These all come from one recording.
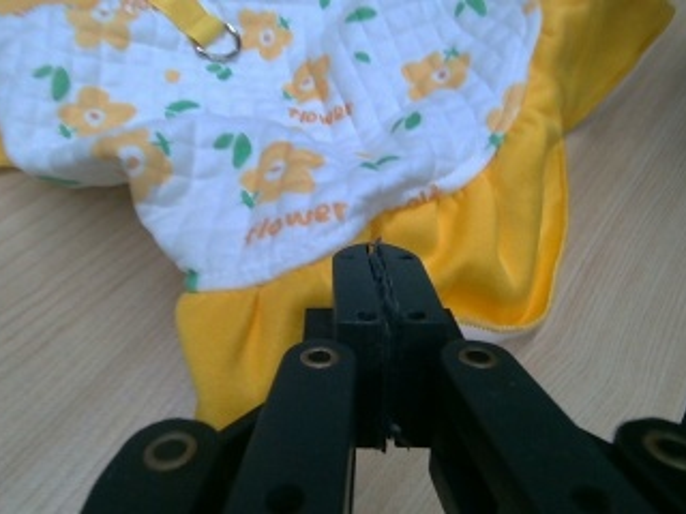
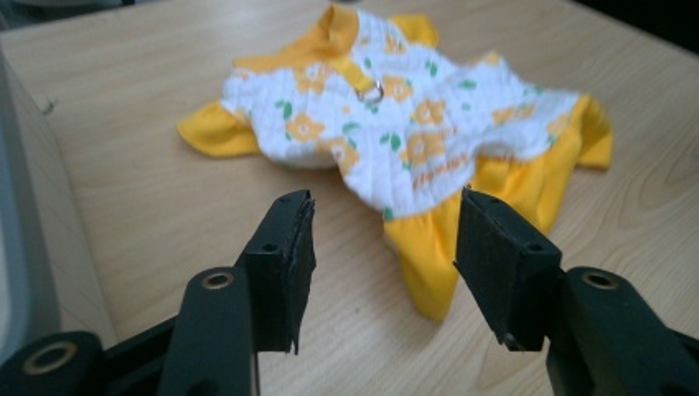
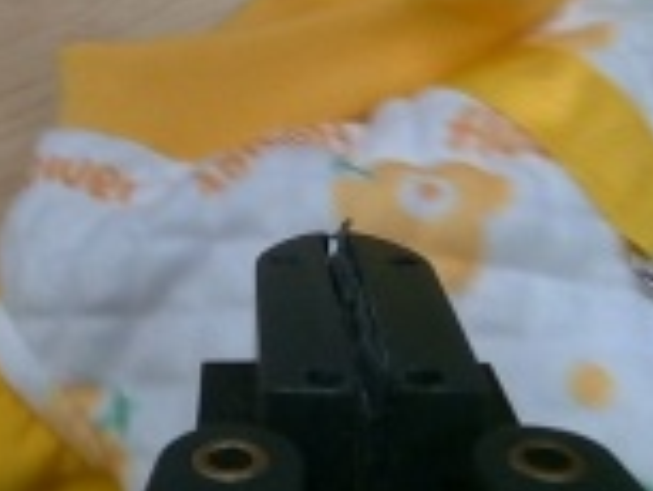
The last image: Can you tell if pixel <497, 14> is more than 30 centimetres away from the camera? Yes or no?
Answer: no
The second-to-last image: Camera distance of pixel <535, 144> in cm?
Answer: 20.4 centimetres, roughly.
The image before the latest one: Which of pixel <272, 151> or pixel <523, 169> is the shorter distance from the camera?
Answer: Pixel <523, 169> is the nearer one.
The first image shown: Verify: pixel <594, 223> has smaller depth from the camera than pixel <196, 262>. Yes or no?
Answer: no
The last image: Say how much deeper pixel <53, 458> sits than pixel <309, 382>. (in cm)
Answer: The gap is 6.3 centimetres.
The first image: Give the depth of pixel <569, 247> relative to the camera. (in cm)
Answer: Roughly 20.1 centimetres.
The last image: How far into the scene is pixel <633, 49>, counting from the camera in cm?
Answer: Maybe 17.5 centimetres.
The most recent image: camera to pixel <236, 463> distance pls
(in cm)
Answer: Its depth is about 7.1 centimetres.
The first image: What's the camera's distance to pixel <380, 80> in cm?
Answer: It's about 19.8 centimetres away.
